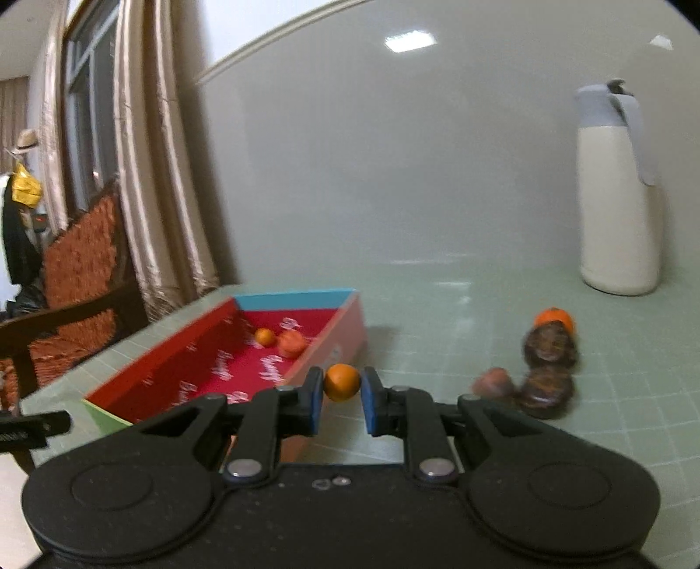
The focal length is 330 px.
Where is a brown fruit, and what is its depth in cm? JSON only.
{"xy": [545, 394], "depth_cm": 17.2}
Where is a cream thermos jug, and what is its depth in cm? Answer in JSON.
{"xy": [611, 220], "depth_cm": 27.3}
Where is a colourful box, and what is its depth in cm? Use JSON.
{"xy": [215, 354], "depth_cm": 34.3}
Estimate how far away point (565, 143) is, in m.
0.358
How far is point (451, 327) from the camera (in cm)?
33.4
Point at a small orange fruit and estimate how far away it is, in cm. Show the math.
Position in the image: (341, 382)
Opposite edges: (341, 363), (341, 401)
Span in the image = 401 − 363 = 38 px
Physical span ≈ 1.5 cm
Depth = focal length × physical span ÷ span in the image = 330 × 1.5 ÷ 38 = 13.0 cm
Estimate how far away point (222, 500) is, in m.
0.046
